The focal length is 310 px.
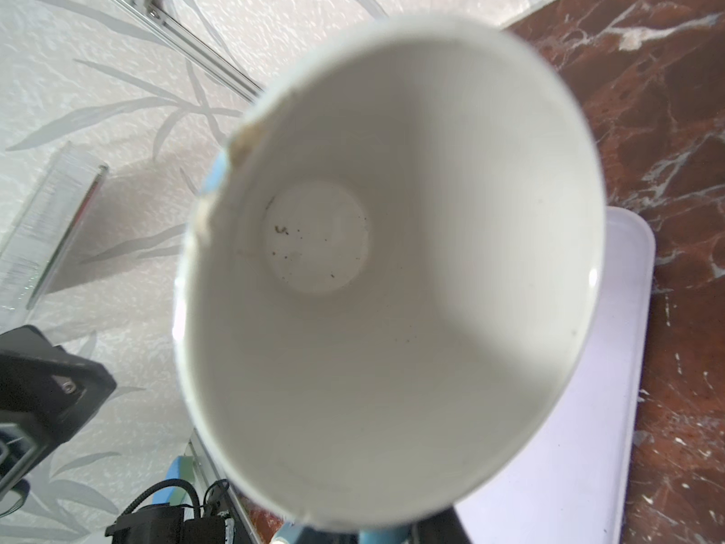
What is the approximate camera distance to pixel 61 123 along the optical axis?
0.584 meters

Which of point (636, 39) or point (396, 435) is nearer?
point (396, 435)

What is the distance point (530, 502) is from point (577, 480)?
3.8cm

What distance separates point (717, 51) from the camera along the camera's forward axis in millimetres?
219

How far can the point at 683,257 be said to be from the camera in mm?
196

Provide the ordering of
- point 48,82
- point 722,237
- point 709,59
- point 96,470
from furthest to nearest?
point 96,470
point 48,82
point 709,59
point 722,237

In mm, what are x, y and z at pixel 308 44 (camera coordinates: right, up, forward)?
(-101, 404, 589)

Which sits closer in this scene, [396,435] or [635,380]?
[396,435]

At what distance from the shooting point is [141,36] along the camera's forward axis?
2.104ft

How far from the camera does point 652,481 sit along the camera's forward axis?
175 millimetres

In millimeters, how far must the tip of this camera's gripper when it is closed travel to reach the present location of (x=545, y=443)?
194

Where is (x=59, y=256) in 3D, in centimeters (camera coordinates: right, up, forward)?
(-49.6, 2.5, 53.0)

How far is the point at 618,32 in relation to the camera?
0.921ft

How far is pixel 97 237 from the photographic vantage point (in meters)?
0.623

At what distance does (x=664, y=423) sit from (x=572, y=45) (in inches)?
13.47

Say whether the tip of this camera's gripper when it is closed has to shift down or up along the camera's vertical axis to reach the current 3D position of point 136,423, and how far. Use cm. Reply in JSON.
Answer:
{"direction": "down", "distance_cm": 25.2}

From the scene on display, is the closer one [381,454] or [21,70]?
[381,454]

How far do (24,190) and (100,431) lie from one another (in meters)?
0.445

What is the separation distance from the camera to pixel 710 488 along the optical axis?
0.159 m

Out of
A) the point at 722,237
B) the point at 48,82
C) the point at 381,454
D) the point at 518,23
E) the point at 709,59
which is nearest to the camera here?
the point at 381,454

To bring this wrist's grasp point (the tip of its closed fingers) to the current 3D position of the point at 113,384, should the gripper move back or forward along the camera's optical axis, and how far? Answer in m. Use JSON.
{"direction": "forward", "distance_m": 0.069}

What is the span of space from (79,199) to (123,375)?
13.39 inches

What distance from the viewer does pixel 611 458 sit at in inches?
7.44

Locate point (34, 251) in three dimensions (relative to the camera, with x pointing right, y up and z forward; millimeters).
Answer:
(-527, 32, 523)

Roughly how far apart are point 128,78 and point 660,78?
32.95 inches

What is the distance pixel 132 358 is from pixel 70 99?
1.560ft

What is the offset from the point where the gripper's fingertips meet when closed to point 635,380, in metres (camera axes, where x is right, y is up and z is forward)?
(0.171, -0.014, 0.093)
